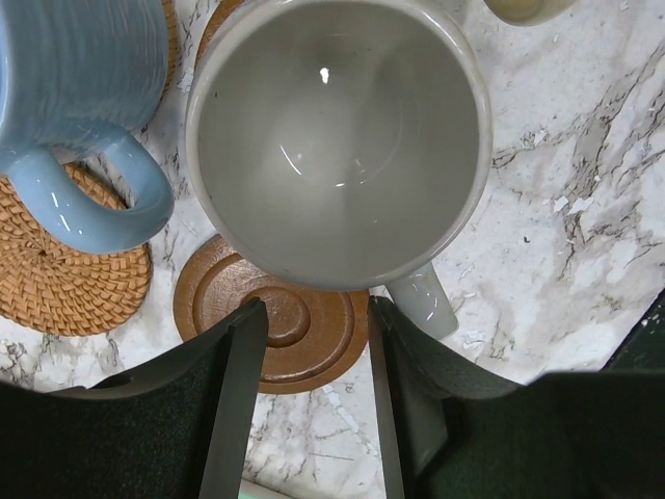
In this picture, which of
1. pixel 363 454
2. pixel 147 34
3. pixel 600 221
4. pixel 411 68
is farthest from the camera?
pixel 363 454

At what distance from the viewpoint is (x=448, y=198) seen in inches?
4.63

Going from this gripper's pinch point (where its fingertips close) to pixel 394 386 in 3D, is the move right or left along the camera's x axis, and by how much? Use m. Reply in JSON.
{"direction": "right", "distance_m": 0.020}

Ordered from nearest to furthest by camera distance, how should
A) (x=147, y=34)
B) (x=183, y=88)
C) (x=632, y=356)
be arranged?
(x=147, y=34) → (x=183, y=88) → (x=632, y=356)

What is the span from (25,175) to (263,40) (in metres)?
0.078

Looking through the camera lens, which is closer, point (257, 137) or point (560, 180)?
point (257, 137)

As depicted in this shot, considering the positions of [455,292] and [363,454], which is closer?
[455,292]

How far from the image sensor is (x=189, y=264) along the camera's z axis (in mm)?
212

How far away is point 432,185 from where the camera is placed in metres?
0.124

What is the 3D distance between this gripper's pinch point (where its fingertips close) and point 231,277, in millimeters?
82

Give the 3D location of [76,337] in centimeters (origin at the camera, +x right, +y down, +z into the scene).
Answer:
(-15.7, 5.0, 24.4)

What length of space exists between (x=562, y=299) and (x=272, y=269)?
18.9 centimetres

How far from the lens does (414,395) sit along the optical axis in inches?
2.76

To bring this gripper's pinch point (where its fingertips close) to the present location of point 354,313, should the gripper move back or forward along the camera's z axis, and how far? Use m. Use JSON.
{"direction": "forward", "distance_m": 0.075}

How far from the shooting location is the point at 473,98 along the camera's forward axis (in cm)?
9.9

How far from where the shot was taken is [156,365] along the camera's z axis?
8.4cm

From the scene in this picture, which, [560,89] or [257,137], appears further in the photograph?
[560,89]

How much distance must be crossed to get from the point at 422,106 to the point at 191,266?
0.145m

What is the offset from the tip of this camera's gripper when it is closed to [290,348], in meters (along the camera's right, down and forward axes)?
(-0.019, 0.036, 0.088)

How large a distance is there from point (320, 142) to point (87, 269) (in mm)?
156

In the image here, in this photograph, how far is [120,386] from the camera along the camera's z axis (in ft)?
0.231

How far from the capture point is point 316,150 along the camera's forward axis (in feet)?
0.472

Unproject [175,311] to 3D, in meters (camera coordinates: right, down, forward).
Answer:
(-0.089, 0.031, 0.224)

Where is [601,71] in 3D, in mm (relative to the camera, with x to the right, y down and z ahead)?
(119, -83, 181)

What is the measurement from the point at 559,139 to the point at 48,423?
0.218m

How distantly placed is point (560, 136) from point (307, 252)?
14.6 cm

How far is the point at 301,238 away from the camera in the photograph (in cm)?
12.9
